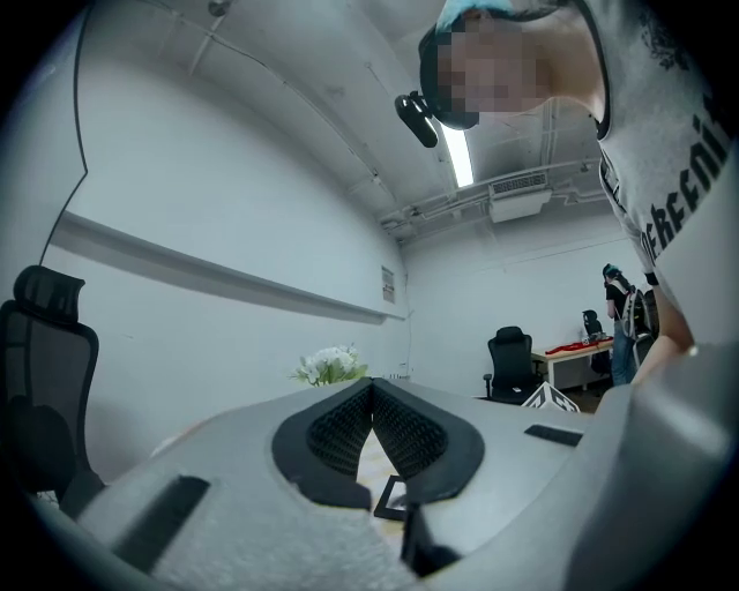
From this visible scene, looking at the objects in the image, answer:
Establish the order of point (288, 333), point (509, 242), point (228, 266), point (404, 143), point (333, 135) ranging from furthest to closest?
point (509, 242)
point (404, 143)
point (333, 135)
point (288, 333)
point (228, 266)

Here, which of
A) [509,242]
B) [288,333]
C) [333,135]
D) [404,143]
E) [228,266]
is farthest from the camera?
[509,242]

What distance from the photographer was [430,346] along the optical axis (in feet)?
9.095

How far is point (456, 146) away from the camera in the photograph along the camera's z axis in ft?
4.272

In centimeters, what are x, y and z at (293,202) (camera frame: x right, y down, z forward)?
(-67.9, -81.1, 139.3)

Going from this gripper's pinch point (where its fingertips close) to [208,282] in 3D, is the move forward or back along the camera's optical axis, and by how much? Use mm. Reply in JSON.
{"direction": "forward", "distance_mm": 770}

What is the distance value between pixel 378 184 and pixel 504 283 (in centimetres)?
237.6

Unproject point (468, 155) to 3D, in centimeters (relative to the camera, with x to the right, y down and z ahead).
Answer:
(101.4, -141.7, 137.5)

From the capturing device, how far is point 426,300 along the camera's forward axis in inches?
117.14

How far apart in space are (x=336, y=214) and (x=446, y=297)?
2152mm

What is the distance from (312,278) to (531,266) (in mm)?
3130

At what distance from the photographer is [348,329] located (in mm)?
1921

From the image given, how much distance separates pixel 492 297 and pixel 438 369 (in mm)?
1461

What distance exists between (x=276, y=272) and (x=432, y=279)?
2.551m

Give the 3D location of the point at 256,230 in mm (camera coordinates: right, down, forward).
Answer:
(-804, -447, 1082)

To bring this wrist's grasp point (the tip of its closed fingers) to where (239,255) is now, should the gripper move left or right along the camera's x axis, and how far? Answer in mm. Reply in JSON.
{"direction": "left", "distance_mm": 846}

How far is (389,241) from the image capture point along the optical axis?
3.018 m

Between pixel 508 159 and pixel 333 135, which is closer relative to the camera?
pixel 333 135

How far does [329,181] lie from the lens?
187.4 cm

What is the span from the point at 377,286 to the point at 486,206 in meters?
2.494

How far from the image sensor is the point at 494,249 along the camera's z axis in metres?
2.496

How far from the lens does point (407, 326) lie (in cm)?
302.5

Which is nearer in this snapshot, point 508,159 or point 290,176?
point 290,176

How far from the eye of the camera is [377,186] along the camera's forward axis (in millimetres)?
2190

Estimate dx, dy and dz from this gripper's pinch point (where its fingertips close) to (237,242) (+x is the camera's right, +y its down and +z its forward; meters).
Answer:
(-0.869, -0.378, 0.845)

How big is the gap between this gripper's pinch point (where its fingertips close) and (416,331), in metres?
3.028
